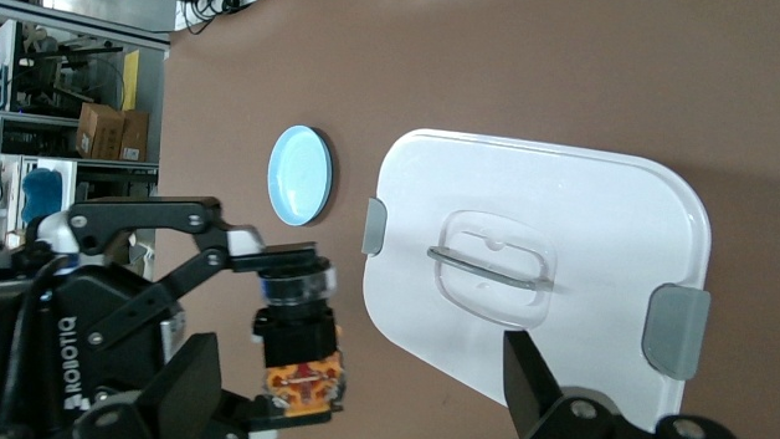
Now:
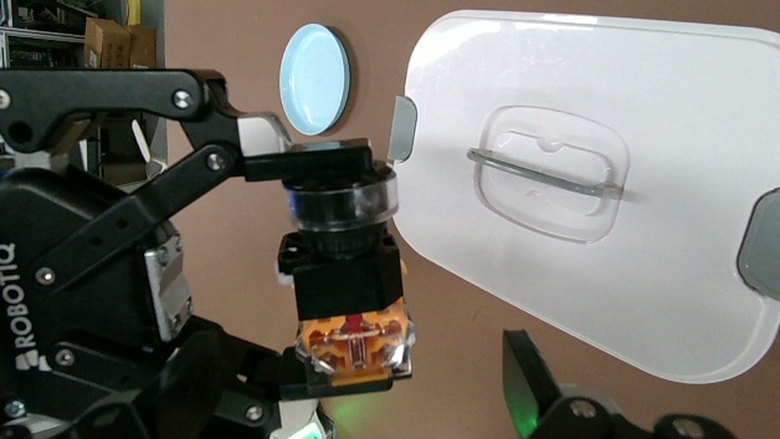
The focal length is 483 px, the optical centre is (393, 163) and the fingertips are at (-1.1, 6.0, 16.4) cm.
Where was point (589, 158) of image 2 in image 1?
[526, 256]
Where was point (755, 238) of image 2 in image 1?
[653, 325]
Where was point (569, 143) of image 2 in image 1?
[510, 243]
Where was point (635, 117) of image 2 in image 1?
[559, 223]
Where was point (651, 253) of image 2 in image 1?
[577, 338]
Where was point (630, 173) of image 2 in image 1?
[558, 270]
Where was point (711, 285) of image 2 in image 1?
[624, 365]
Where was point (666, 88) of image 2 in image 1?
[581, 201]
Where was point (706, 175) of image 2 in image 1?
[614, 273]
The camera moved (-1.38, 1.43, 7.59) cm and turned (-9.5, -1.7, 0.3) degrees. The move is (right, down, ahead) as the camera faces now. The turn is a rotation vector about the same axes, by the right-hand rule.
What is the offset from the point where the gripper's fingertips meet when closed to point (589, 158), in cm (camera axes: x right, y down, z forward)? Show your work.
Match in image 1: (526, 256)
Lens distortion: small
Corrected for the turn = (526, 256) rotated by (9.5, 1.7, -0.3) degrees = (539, 175)
Disparity in x = 539 - 589 = -50 px
Pixels from centre = 539 - 393 = 146 px
Depth = (focal length * move right - pixels from centre * move ahead) / disparity = (483 * (-1.38) - 146 * 7.59) / (-50) = (-666.54 - 1108.14) / (-50) = -1774.68 / (-50) = 35.5 cm
Right of the camera ≈ 14.6 cm
Down from the camera ≈ -0.4 cm
From the fingertips = (right, down, depth) - fingertips = (14.6, -0.4, 35.5) - (-1.1, 6.0, 16.4) = (15.7, -6.4, 19.1) cm
Would closing now pinch that exact spot? no
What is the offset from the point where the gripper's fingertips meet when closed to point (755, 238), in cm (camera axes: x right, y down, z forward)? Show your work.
Match in image 1: (653, 325)
Lens distortion: small
Corrected for the turn = (653, 325) rotated by (9.5, 1.7, -0.3) degrees = (661, 240)
Disparity in x = 661 - 755 = -94 px
Pixels from centre = 661 - 393 = 268 px
Depth = (focal length * move right - pixels from centre * move ahead) / disparity = (483 * (-1.38) - 268 * 7.59) / (-94) = (-666.54 - 2034.12) / (-94) = -2700.66 / (-94) = 28.7 cm
Right of the camera ≈ 21.9 cm
Down from the camera ≈ 4.5 cm
From the fingertips = (right, down, depth) - fingertips = (21.9, 4.5, 28.7) - (-1.1, 6.0, 16.4) = (23.0, -1.5, 12.3) cm
Would closing now pinch that exact spot? no
